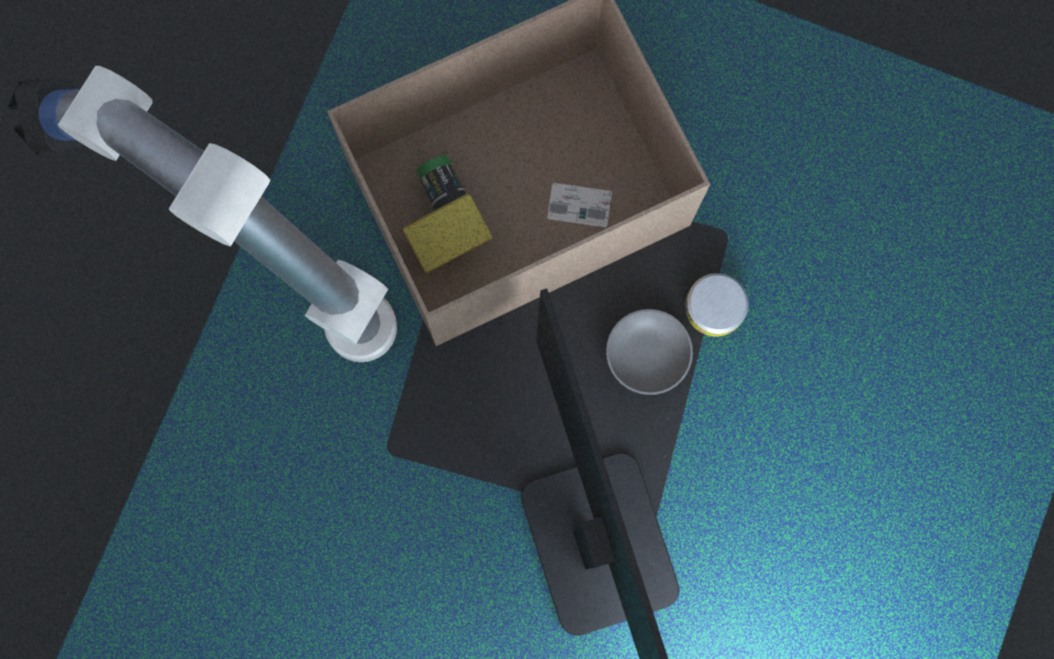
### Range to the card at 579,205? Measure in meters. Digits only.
2.06

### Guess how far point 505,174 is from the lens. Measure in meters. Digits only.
2.07

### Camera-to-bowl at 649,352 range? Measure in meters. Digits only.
2.03

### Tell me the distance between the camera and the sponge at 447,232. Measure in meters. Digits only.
1.97

